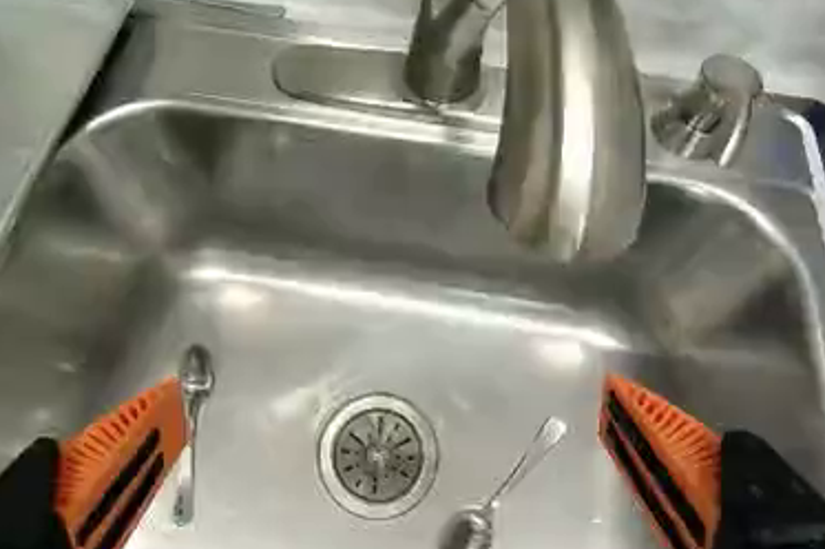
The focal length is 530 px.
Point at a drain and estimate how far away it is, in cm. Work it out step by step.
Location: (374, 443)
Edge pixels: (334, 413), (418, 497)
Span in pixels = sqrt((418 - 334)^2 + (497 - 413)^2) = 119 px
True span ≈ 11.3 cm
Depth = focal length * true span / span in pixels = 530 * 11.3 / 119 = 50.3 cm
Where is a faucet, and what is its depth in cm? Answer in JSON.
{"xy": [571, 169], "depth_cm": 16.2}
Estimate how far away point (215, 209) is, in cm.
50.4
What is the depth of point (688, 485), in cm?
12.7
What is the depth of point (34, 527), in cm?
11.3
